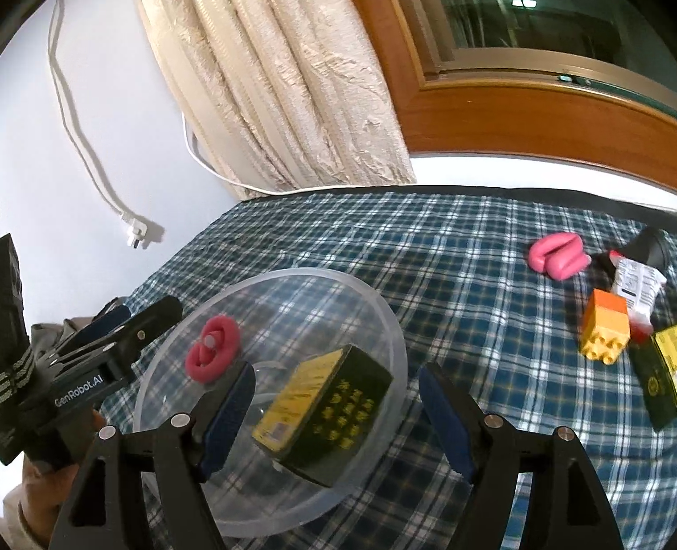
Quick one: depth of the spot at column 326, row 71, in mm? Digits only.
336
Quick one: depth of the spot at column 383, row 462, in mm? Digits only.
133
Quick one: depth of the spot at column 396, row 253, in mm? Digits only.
296
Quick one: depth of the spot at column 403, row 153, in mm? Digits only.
409
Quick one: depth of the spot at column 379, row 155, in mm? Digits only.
427
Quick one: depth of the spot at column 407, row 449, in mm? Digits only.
136
